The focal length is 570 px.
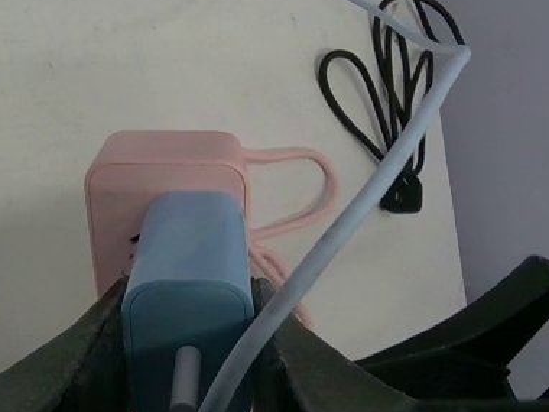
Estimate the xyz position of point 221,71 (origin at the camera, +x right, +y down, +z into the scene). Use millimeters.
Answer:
(-38, -95, 396)

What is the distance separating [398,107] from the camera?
0.58 metres

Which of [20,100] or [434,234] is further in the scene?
[434,234]

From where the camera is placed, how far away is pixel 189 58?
1.221ft

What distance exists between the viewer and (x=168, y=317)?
11.1 cm

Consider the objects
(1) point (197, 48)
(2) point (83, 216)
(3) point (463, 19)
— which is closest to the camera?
(2) point (83, 216)

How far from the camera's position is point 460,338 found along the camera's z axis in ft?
0.76

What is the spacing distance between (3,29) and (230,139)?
18.4cm

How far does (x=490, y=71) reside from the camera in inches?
27.07

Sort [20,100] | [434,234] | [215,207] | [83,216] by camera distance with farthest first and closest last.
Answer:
[434,234] → [83,216] → [20,100] → [215,207]

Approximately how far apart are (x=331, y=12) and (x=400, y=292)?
10.99 inches

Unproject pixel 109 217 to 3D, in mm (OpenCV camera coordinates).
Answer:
(-44, 3, 148)

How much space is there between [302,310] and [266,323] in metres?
0.35

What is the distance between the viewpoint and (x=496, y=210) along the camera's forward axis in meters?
0.72

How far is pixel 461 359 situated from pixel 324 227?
25.3 cm

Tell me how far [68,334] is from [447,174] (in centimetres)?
63.4

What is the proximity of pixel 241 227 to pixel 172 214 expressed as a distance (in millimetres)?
17

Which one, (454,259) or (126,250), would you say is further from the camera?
(454,259)

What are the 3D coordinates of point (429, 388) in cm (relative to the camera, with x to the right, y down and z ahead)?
(6.2, 7.4, 23.5)

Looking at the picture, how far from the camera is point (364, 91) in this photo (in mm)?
543

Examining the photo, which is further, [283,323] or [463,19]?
[463,19]

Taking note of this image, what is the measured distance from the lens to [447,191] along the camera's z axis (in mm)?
680

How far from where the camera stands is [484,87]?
27.39 inches
